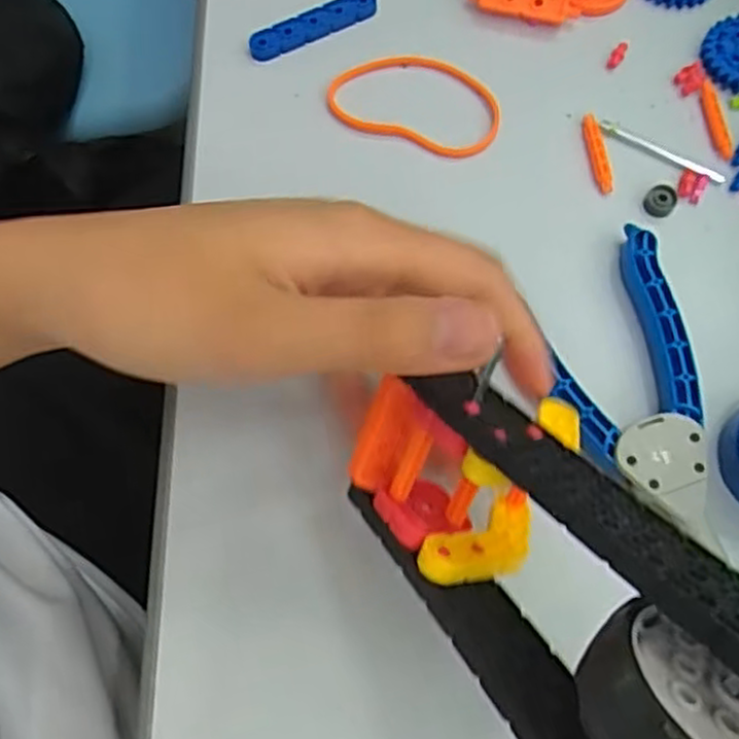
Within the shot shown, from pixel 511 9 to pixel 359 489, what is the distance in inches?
9.22

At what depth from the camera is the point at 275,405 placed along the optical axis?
11.20 inches

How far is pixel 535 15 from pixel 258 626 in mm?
284

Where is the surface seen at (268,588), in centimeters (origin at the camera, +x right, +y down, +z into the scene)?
(-3.5, 7.6, 26.4)

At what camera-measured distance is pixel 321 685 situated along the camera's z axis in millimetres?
250

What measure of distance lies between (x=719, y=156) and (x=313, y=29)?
18.7 centimetres

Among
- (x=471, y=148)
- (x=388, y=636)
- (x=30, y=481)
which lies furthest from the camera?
(x=30, y=481)

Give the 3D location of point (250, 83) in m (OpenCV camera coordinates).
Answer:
(-0.053, -0.128, 0.339)

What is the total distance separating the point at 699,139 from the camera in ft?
1.05

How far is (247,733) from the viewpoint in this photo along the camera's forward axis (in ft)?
0.81

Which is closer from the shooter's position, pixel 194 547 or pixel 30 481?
pixel 194 547

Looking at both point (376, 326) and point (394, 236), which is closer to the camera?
point (376, 326)

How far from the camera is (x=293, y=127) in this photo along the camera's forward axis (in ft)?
1.09

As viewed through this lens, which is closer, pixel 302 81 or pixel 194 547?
pixel 194 547

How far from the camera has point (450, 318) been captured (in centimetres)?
18.3

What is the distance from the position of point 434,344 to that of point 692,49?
0.794 feet

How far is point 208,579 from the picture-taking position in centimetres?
26.4

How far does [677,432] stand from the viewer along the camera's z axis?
264 millimetres

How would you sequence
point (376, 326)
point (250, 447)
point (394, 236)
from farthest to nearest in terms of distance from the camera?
point (250, 447)
point (394, 236)
point (376, 326)

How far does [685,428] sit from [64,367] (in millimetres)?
376

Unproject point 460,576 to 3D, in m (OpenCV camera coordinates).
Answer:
(0.025, 0.058, 0.210)

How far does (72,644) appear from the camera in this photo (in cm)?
34.3

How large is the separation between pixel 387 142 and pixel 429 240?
126 millimetres
